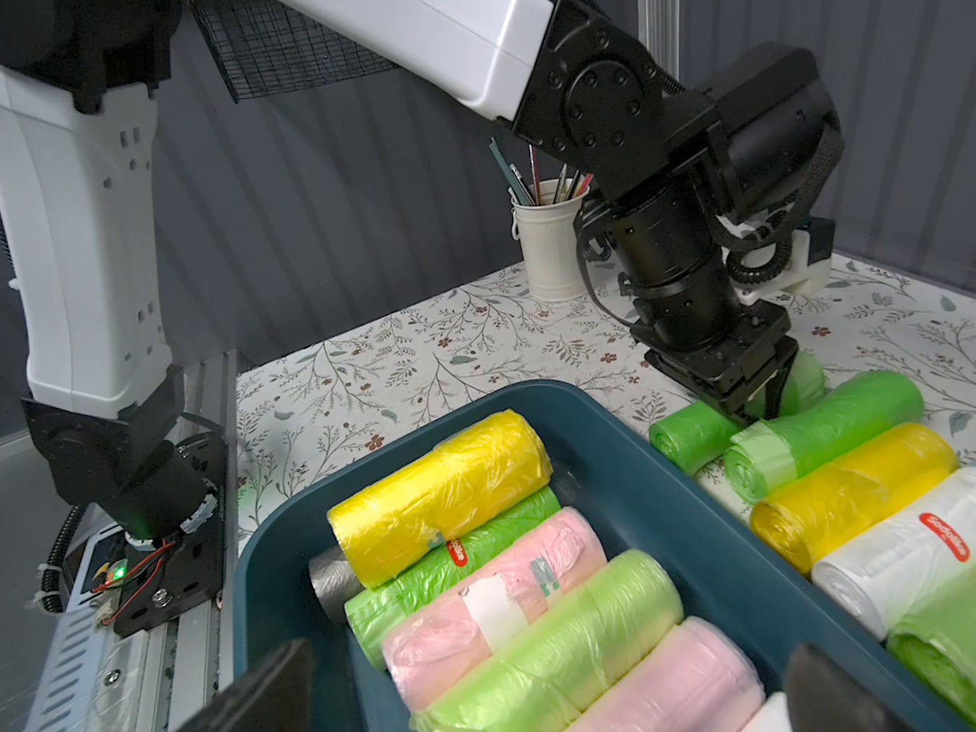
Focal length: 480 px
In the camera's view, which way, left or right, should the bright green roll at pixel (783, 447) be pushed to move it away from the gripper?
Right.
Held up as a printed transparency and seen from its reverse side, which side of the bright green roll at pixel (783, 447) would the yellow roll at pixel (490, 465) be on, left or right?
Right.
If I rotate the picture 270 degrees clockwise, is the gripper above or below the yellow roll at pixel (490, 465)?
Above.
